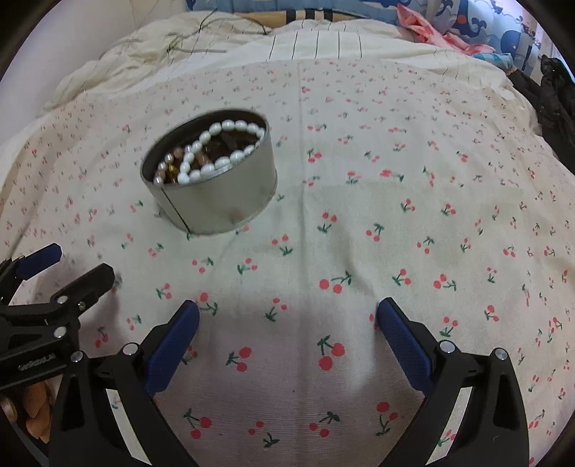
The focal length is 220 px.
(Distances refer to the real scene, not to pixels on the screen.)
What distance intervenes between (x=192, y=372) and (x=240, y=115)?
17.5 centimetres

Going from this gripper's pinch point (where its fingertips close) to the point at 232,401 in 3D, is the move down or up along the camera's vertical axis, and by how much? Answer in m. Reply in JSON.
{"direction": "down", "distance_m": 0.042}

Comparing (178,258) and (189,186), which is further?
(178,258)

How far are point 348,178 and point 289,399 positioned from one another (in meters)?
0.140

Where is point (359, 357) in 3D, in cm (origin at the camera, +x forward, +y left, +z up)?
(9.6, -3.5, -5.8)

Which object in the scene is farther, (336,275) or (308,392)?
(336,275)

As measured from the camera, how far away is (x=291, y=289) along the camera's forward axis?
11.8cm

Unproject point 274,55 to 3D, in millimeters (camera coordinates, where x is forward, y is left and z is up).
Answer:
(383, 34, 437)

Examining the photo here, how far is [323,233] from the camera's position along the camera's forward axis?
13.1cm

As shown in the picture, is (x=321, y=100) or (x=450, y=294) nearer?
(x=450, y=294)

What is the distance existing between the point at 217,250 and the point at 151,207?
3.18 inches

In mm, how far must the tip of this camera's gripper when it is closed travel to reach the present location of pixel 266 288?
20

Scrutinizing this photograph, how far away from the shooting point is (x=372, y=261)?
0.121 metres

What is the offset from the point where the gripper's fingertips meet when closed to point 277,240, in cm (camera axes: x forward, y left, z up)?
(0.3, 0.7, 3.7)

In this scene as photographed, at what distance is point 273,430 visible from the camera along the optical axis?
7.4cm

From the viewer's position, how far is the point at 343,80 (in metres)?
0.263

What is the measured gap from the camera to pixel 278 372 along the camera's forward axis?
0.093m

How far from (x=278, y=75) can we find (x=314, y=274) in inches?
12.71

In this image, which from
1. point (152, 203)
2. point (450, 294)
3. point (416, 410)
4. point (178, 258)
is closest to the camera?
point (416, 410)

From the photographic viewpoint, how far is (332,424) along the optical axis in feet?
0.237

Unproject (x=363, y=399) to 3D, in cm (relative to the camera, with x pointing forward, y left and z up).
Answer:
(7.9, -3.5, -7.3)

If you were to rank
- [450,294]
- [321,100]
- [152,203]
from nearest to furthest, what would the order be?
[450,294]
[152,203]
[321,100]

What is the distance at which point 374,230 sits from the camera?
128mm

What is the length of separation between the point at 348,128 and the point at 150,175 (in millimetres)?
177

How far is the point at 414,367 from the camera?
2.53 inches

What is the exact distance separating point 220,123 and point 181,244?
100mm

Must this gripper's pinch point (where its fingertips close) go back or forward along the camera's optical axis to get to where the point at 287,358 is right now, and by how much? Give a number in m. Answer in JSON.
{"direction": "back", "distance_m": 0.031}
